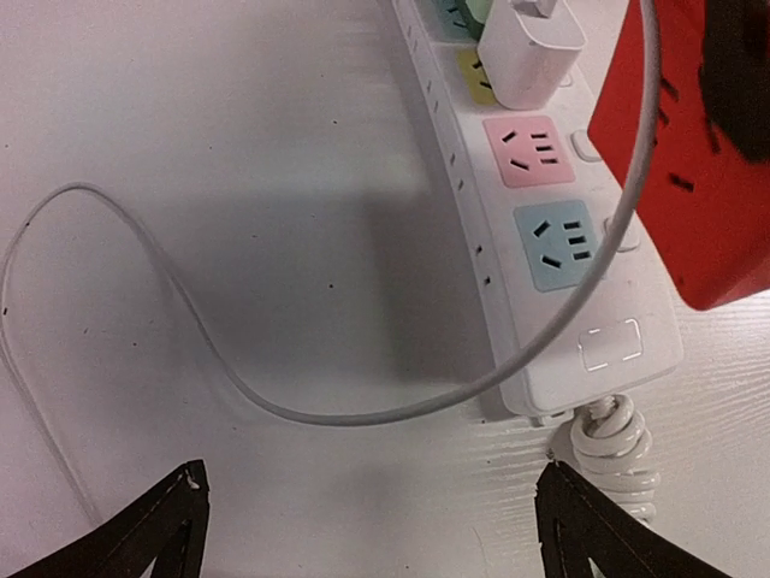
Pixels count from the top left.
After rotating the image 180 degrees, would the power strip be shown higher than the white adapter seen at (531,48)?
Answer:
yes
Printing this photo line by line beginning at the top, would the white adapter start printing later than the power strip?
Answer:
no
